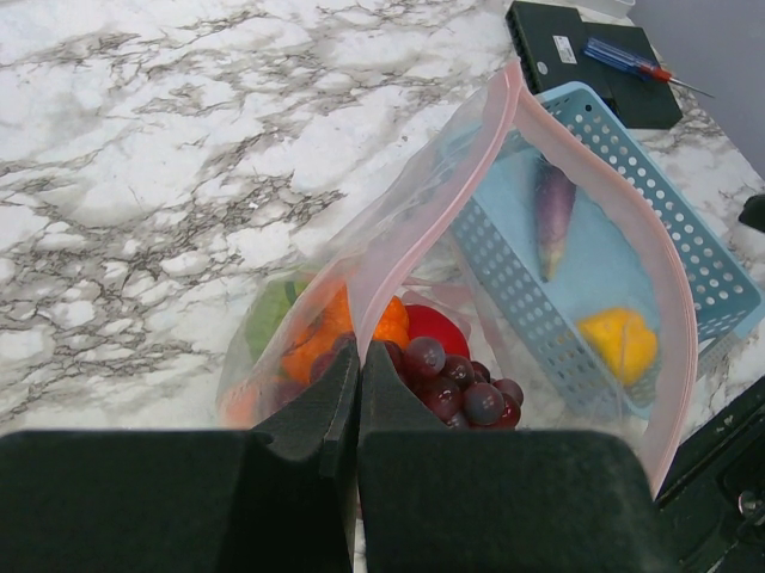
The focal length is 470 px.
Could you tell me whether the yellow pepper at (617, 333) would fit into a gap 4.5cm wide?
No
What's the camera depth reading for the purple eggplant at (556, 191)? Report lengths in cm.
51.5
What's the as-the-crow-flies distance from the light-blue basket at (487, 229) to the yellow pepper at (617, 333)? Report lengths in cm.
14.4
